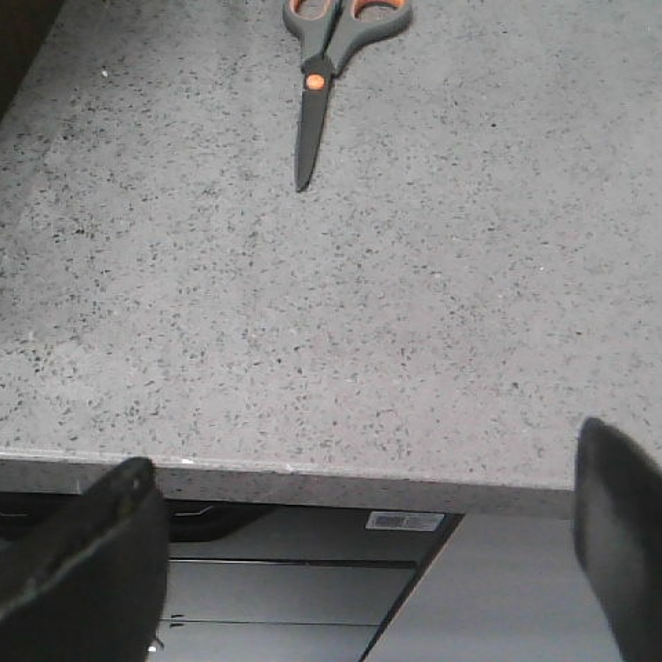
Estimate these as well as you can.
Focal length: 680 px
Along the hand's up/down axis, how far is the scissors from the gripper's pointing line? Give it in meters. Number only. Positive means up. +0.085
Looking down the gripper's axis, how far ahead of the tips is the scissors? Give it in meters. Number only. 0.352
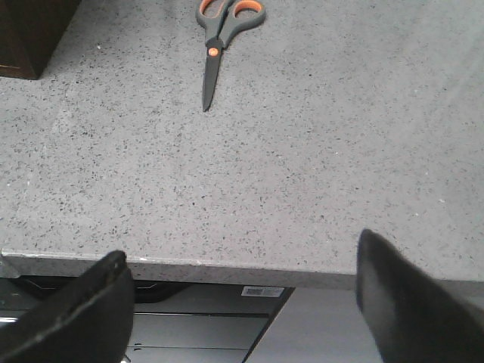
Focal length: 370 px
Along the hand's up/down axis, how far is the scissors from the gripper's pointing line? Give it in meters. Number only. Count up as positive. +0.077
Looking down the gripper's axis, how far ahead of the tips is the scissors? Give it in meters. Number only. 0.355
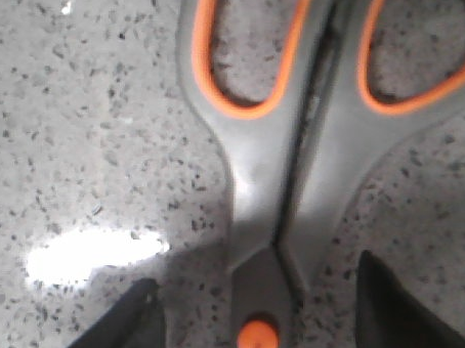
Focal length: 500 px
Along the hand's up/down axis, how far is the scissors seen at (291, 193) from the gripper's pointing line? Give it in meters. Number only. Use signs: + is up. +0.023
Looking down the gripper's axis, how far ahead of the tips is the scissors seen at (291, 193)? Give it in meters. Number only. 0.016
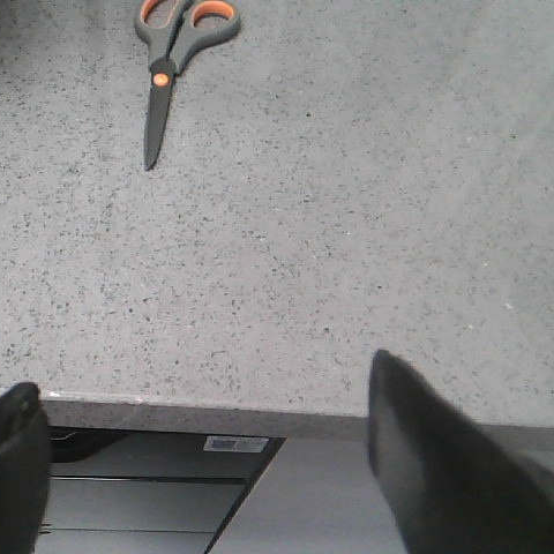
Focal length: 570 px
Along the hand's up/down axis, how far is the scissors from the gripper's pointing line? Give it in meters. Number only. Positive means up. +0.075
Looking down the gripper's axis, how far ahead of the tips is the scissors? Give it in meters. Number only. 0.356
